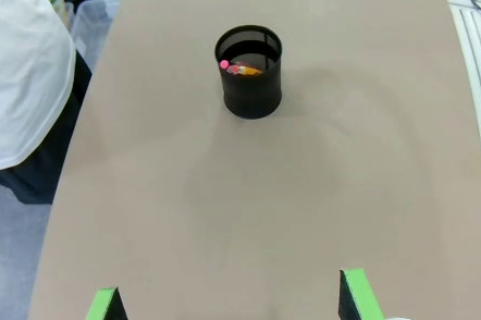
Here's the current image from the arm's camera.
approx. length of the pen holder at (249, 50): 12.4 centimeters
the pen holder at (249, 50) range from camera: 50.5 centimeters
